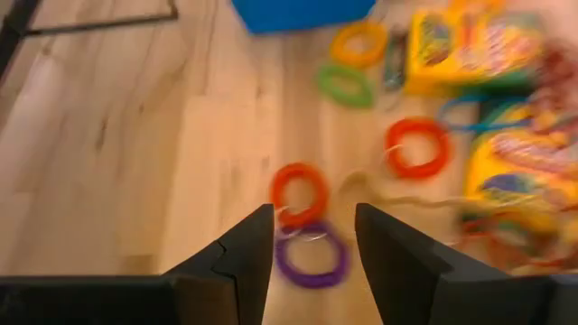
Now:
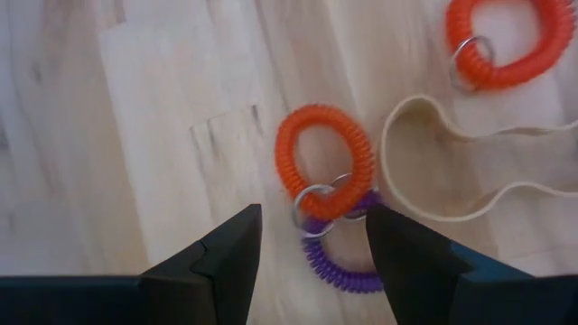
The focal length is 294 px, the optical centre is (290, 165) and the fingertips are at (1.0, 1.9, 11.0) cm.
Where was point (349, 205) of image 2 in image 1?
[309, 221]
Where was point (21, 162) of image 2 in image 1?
[106, 157]
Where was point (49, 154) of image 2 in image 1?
[126, 156]
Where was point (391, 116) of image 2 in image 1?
[344, 178]
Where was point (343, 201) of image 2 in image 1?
[306, 219]
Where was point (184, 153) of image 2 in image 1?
[214, 176]
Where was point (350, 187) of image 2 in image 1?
[312, 212]
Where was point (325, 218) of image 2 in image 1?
[293, 228]
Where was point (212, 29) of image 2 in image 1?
[255, 111]
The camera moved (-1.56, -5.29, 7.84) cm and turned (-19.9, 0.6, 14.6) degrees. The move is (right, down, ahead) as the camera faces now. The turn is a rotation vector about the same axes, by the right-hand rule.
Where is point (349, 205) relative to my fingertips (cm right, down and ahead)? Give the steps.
In image 1: (309, 221)
Lens distortion: small
Corrected for the turn = (309, 221) rotated by (19.9, -0.6, -14.6) degrees = (306, 113)
Shift in y = 113 - 205 = -92 px
Pixels from centre = 113 - 165 = -52 px
Depth = (focal length · move down - pixels from centre · move ahead) / shift = (294 · (-5.29) - (-52) · 7.84) / (-92) = (-1555.26 - (-407.68)) / (-92) = -1147.58 / (-92) = 12.5 cm
Right of the camera = (x - centre x) · depth / focal length = (349 - 290) · 12.5 / 294 = 2.5 cm
Down from the camera = (y - centre y) · depth / focal length = (205 - 165) · 12.5 / 294 = 1.7 cm
From the fingertips = (right, down, depth) - fingertips = (2.5, 1.7, 12.5) - (1.0, 1.9, 11.0) = (1.5, -0.2, 1.5) cm
If I closed now, would that point be between the fingertips? no
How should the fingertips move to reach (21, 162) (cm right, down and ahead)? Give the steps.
In image 1: (106, 157)
Lens distortion: small
Corrected for the turn = (106, 157) rotated by (19.9, -0.6, -14.6) degrees = (84, 102)
Shift in x = 84 - 21 = 63 px
Pixels from centre = 84 - 290 = -206 px
Depth = (focal length · move right - pixels from centre · move ahead) / shift = (294 · (-1.56) - (-206) · 7.84) / 63 = (-458.64 - (-1615.04)) / 63 = 1156.4 / 63 = 18.4 cm
Right of the camera ≈ -17.2 cm
Down from the camera ≈ -0.2 cm
From the fingertips = (right, down, depth) - fingertips = (-17.2, -0.2, 18.4) - (1.0, 1.9, 11.0) = (-18.2, -2.1, 7.4) cm
If I closed now, would that point be between the fingertips? no
